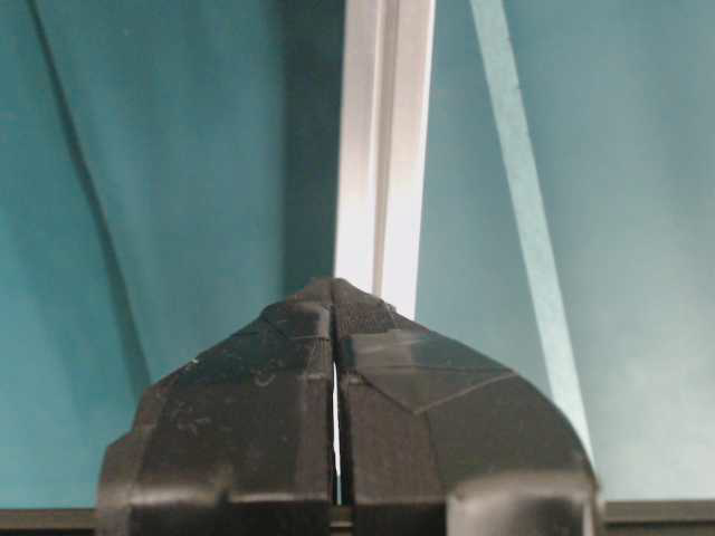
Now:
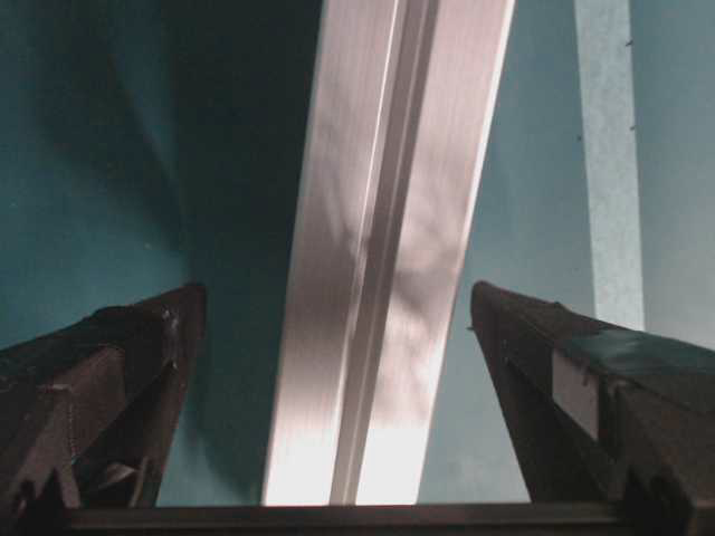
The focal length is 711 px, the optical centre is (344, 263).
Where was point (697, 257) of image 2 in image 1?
[578, 207]
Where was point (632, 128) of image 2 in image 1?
[527, 134]
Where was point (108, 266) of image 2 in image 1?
[233, 242]
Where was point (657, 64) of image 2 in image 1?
[537, 98]
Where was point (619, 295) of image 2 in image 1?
[535, 234]
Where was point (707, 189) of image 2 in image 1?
[577, 166]
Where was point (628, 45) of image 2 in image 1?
[519, 89]
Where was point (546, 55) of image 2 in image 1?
[473, 99]
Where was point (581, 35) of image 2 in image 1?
[491, 86]
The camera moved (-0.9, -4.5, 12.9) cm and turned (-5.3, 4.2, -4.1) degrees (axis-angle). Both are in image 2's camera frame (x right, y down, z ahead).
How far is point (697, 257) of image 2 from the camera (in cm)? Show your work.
Match in image 1: (578, 207)
Lens distortion: small
Corrected for the turn = (578, 207) rotated by (5.3, -4.2, 4.1) degrees = (529, 157)
Disparity in x = 529 − 697 = -168 px
Pixels from centre = 529 − 344 = 185 px
Depth = (focal length × move right − pixels from centre × move ahead) / disparity = (711 × (-0.9) − 185 × 12.9) / (-168) = (-639.9 − 2386.5) / (-168) = -3026.4 / (-168) = 18.0 cm
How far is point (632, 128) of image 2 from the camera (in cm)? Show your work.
Match in image 1: (527, 134)
Lens distortion: small
Corrected for the turn = (527, 134) rotated by (5.3, -4.2, 4.1) degrees = (487, 79)
Disparity in x = 487 − 632 = -145 px
Pixels from centre = 487 − 344 = 143 px
Depth = (focal length × move right − pixels from centre × move ahead) / disparity = (711 × (-0.9) − 143 × 12.9) / (-145) = (-639.9 − 1844.7) / (-145) = -2484.6 / (-145) = 17.1 cm
